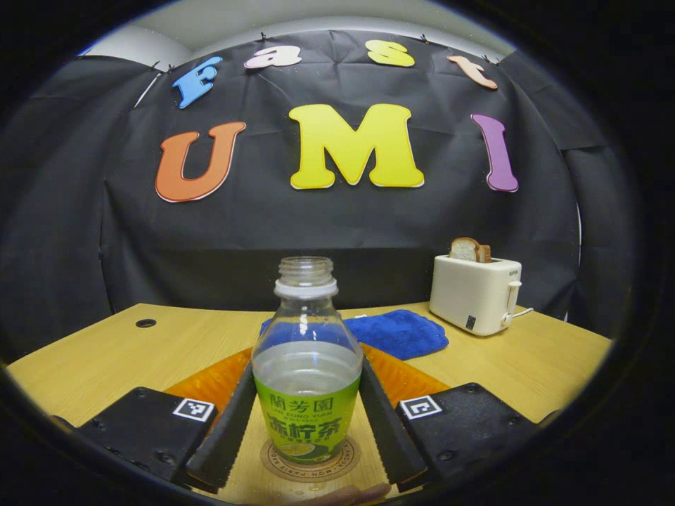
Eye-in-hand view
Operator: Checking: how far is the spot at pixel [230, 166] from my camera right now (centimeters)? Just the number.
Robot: 47.8
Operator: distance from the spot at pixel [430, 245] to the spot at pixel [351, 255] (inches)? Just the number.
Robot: 7.9
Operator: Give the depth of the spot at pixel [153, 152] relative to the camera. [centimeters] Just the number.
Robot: 45.4
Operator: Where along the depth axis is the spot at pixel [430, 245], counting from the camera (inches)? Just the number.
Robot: 20.3
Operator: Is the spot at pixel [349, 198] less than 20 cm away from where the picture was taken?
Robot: No.
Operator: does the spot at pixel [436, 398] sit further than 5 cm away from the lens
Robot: Yes.
